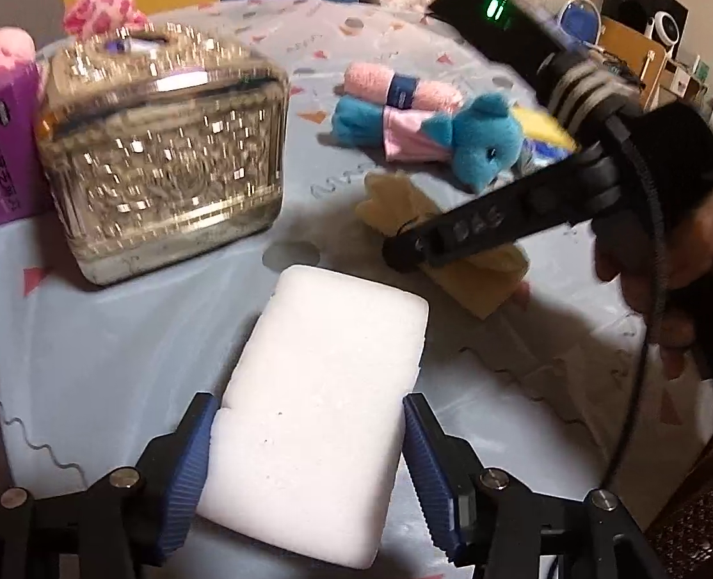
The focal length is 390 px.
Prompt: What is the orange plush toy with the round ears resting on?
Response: The plush toy is blue; it rests on the patterned table covering.

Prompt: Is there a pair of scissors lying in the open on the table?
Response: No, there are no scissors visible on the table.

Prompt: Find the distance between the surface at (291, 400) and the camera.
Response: That's 112 mm.

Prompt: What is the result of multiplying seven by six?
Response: Forty-two.

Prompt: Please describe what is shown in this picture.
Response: A gripper with two ridged jaws is positioned around a white rectangular block on a patterned covering, with a shiny ornate metallic box, a plush toy, a tan cloth-like item and a hand holding a black device nearby.

